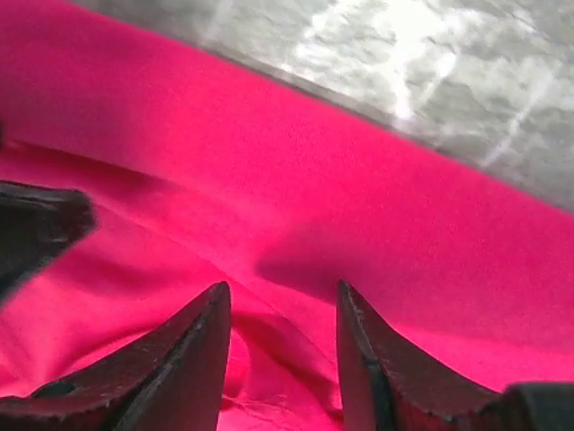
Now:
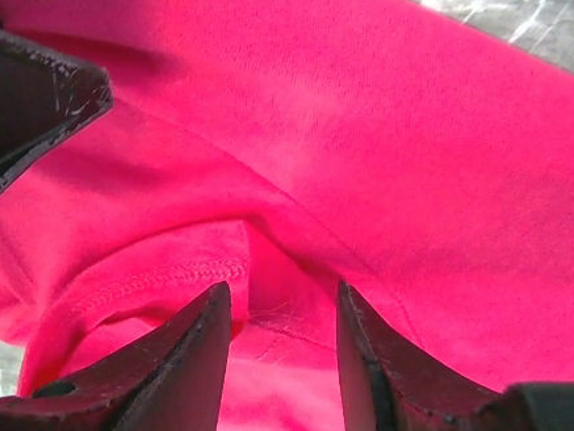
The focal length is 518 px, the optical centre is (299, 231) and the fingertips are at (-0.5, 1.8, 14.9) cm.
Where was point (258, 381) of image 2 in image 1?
out of view
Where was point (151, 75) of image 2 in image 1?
[137, 187]
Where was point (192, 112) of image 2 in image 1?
[176, 223]
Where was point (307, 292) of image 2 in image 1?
[292, 389]
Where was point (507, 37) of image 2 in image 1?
[479, 161]
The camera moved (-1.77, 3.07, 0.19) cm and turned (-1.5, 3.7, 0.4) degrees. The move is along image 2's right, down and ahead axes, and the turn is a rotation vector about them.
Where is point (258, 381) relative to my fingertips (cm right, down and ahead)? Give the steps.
Match in image 1: out of view, so can't triangulate
Depth ≈ 22.1 cm
Right of the camera = (x - centre x) * depth / focal length = (258 - 299) * 22.1 / 518 = -1.7 cm
Down from the camera = (y - centre y) * depth / focal length = (381 - 231) * 22.1 / 518 = 6.4 cm
Offset = (right, down, depth) - fingertips = (-1.7, 6.4, 22.1) - (-0.5, 1.8, 14.9) = (-1.2, 4.6, 7.2) cm
Between the fingers? no
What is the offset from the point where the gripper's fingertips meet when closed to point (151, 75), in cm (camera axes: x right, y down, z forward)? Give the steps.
Match in image 1: (137, 187)
Lens distortion: small
Without the rotation = (137, 187) rotated by (1.5, -3.7, -0.4) degrees = (99, 173)
Parallax in y = 173 - 75 = 98 px
Pixels from centre = 173 - 231 = -58 px
Depth = (focal length * move down - pixels from centre * move ahead) / parallax = (518 * 3.07 - (-58) * 0.19) / 98 = (1590.26 - (-11.02)) / 98 = 1601.28 / 98 = 16.3 cm
Right of the camera = (x - centre x) * depth / focal length = (151 - 299) * 16.3 / 518 = -4.7 cm
Down from the camera = (y - centre y) * depth / focal length = (75 - 231) * 16.3 / 518 = -4.9 cm
Offset = (right, down, depth) - fingertips = (-4.7, -4.9, 16.3) - (-0.5, 1.8, 14.9) = (-4.2, -6.7, 1.4) cm
Between the fingers? no
